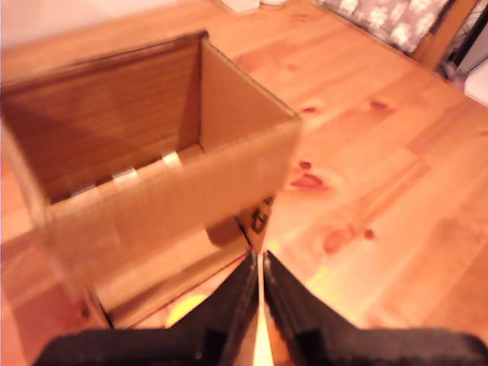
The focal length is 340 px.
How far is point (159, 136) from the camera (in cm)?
28.9
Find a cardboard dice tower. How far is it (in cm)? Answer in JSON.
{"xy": [138, 149], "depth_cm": 28.4}
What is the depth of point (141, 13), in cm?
58.4
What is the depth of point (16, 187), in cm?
35.3
